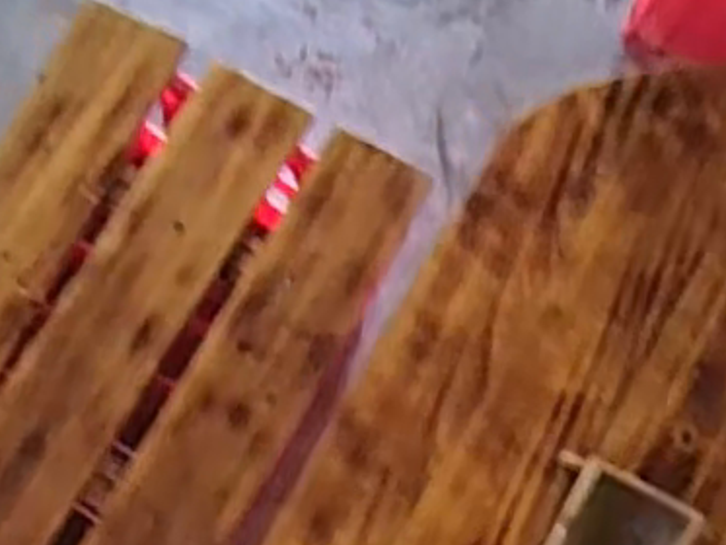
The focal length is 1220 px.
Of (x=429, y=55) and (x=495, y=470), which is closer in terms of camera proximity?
(x=495, y=470)

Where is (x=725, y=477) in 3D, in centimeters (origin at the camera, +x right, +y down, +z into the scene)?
(22.0, 12.6, 76.7)

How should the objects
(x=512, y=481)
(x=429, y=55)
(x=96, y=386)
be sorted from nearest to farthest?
(x=512, y=481), (x=96, y=386), (x=429, y=55)

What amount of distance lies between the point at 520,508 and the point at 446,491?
0.150ft

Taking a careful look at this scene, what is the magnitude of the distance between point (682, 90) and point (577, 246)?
0.132 meters

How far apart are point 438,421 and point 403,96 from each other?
527 mm

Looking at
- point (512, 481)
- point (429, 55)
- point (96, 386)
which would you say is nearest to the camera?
point (512, 481)

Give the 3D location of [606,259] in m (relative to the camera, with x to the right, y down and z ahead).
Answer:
(0.156, -0.008, 0.805)

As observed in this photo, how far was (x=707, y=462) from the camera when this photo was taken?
76.8cm

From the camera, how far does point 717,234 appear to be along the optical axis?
81.2 cm

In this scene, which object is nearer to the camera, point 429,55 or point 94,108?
point 94,108

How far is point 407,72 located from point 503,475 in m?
0.568

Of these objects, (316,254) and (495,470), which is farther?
(316,254)

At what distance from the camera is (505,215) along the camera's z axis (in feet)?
2.651

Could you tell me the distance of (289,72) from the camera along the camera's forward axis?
120.6cm

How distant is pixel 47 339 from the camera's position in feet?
2.774

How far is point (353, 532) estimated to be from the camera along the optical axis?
2.434ft

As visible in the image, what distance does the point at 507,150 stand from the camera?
823 mm

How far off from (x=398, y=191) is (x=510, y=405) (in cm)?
20.2

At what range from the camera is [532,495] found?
2.482ft

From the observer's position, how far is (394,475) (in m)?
0.752

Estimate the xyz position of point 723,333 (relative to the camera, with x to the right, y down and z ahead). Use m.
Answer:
(0.226, 0.039, 0.793)

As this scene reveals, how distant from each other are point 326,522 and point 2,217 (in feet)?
1.046
